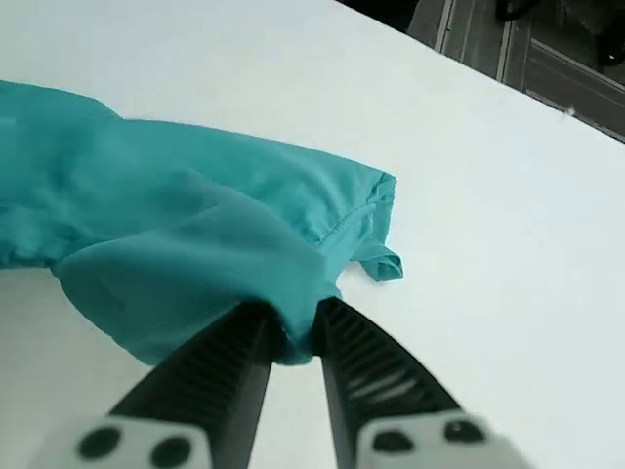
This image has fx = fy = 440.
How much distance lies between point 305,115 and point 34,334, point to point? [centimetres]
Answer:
24.5 cm.
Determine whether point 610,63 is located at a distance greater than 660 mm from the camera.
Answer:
Yes.
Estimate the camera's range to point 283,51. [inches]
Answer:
14.9 in.
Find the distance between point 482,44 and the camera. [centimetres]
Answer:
141.5 cm.
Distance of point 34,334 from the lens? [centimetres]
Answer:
26.4 cm.
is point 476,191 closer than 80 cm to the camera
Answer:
Yes.
